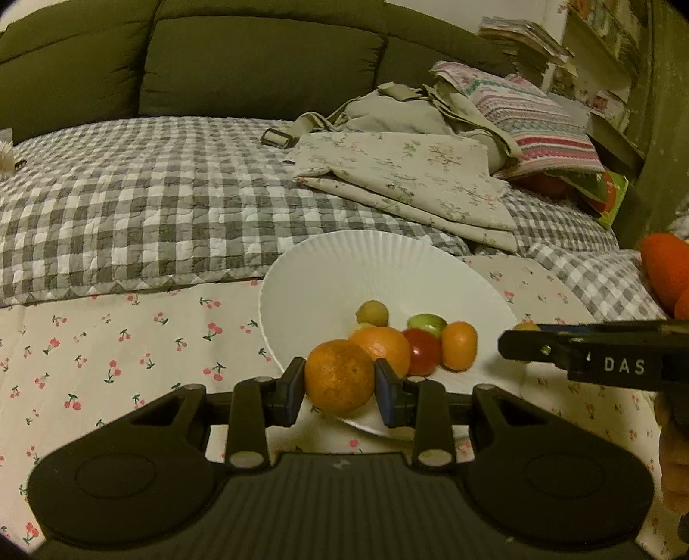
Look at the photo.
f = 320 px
Estimate the real-world distance between the surface at 482,186 and the surface at 463,46. No need to be exact. Answer: 26 inches
Estimate the real-world distance between the surface at 349,153 and the surface at 325,203. No need to be exact. Answer: 6 inches
Estimate the real-world distance between the surface at 506,167 and the surface at 361,103. No need to be exact. Answer: 13 inches
which of the surface at 482,186 and the surface at 463,46 does the camera see from farther away Answer: the surface at 463,46
Say the depth of the surface at 349,153. No need to be exact. Answer: 17 inches
Range to the surface at 361,103? No need to be exact. Answer: 24 inches
